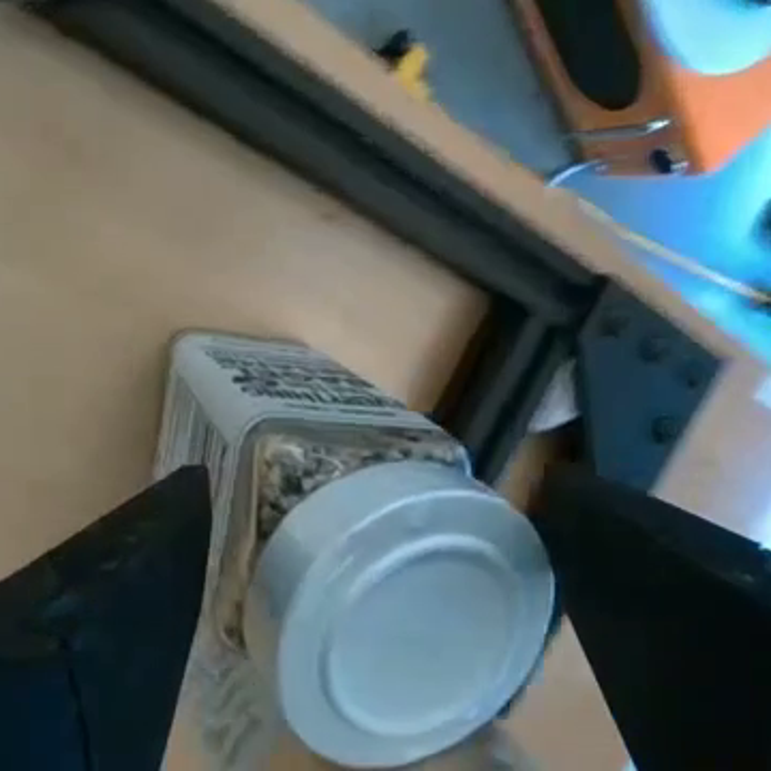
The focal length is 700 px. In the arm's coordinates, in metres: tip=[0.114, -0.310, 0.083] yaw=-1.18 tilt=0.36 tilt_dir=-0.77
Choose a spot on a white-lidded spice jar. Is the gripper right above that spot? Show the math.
White-lidded spice jar: at (401, 611)
Where the gripper would land: (371, 507)
Offset right in the image ≈ -0.003 m
Offset up in the image ≈ -0.009 m
Image right, in the arm's axes = (cos(yaw), sin(yaw)) = (cos(-1.18), sin(-1.18)) = (0.381, -0.925)
Image up, in the arm's axes = (-sin(yaw), cos(yaw)) = (0.925, 0.381)
Move = offset right * image right + offset up * image up = -0.003 * (0.381, -0.925) + (-0.009) * (0.925, 0.381) = (-0.009, -0.001) m
Goal = tip + move = (0.114, -0.310) + (-0.009, -0.001) = (0.105, -0.311) m
Length of the move = sqrt((-0.009)^2 + (-0.001)^2) = 0.009 m
Lined up (within 0.02 m)? 0.009 < 0.02, so yes
